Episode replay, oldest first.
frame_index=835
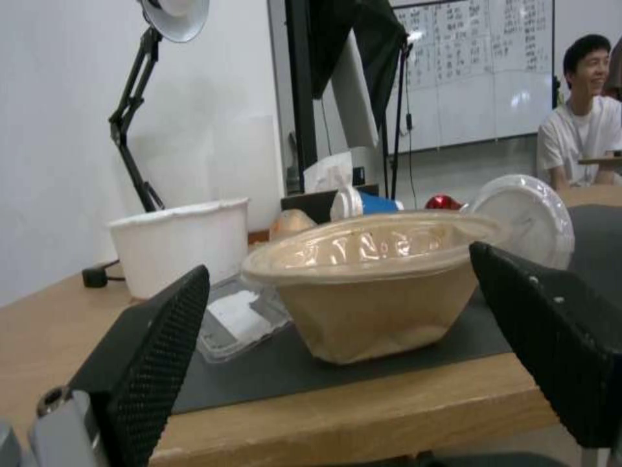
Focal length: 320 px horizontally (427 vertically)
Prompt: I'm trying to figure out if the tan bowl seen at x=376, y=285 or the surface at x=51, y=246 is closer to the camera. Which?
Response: the tan bowl seen at x=376, y=285

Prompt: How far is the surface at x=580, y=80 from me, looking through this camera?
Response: ~175.7 centimetres

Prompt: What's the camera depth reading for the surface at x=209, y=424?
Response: ~19.9 centimetres

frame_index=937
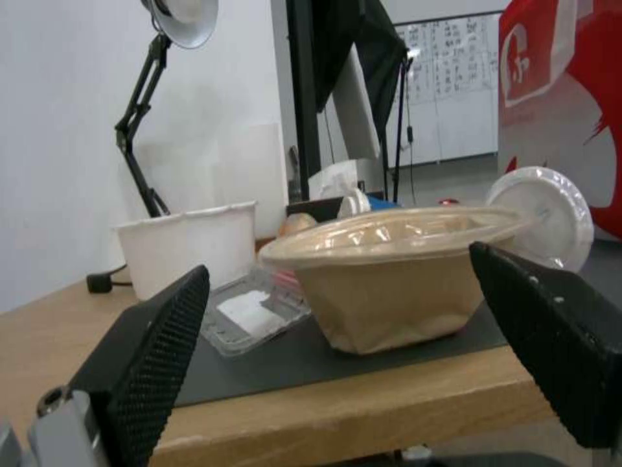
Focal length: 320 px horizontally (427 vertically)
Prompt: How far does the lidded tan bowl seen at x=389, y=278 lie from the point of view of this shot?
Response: ~19.6 centimetres

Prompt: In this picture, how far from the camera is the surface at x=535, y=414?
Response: ~18.5 centimetres

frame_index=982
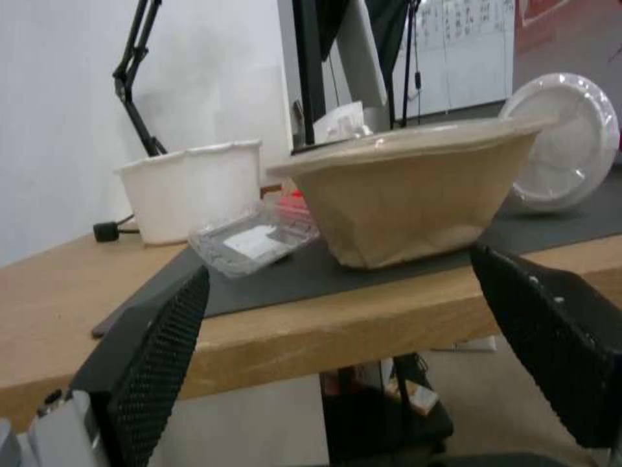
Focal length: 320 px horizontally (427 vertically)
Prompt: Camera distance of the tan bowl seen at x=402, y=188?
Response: ~18.9 centimetres

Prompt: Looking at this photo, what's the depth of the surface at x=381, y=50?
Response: ~130.4 centimetres

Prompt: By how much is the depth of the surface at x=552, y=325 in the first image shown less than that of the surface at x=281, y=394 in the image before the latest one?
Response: 12.1 centimetres

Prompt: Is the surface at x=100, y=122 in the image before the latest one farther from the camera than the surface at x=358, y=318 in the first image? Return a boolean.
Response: true

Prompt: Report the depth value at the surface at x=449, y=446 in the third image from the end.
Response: ~19.0 centimetres

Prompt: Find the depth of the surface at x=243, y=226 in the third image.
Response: ~41.4 centimetres

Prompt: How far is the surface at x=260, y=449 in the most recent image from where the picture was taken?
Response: ~94.0 centimetres

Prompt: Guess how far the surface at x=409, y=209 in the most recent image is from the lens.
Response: ~19.8 centimetres

